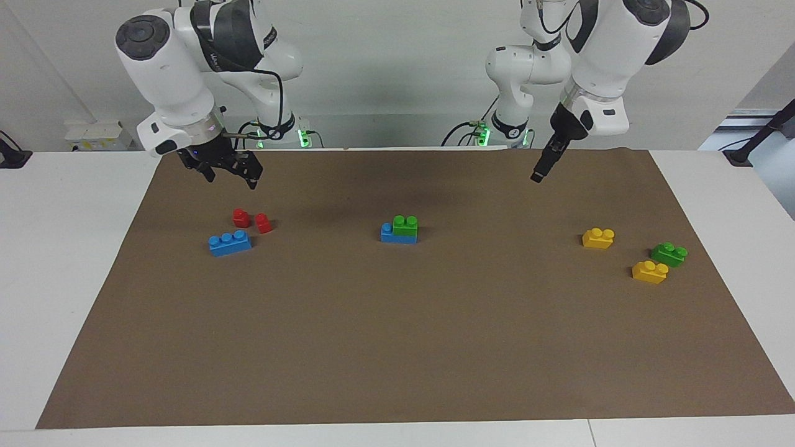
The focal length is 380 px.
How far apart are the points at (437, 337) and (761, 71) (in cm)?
211.0
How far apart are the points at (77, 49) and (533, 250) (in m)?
1.919
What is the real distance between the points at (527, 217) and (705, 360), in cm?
51.8
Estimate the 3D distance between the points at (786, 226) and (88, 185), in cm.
205.5
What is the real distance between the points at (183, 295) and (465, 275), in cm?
70.6
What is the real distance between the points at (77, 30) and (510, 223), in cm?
179.2
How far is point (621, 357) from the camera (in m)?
0.868
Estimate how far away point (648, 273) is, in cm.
96.0
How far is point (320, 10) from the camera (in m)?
1.490
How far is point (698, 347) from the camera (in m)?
0.889
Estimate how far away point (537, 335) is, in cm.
89.5
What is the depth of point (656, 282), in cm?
97.3
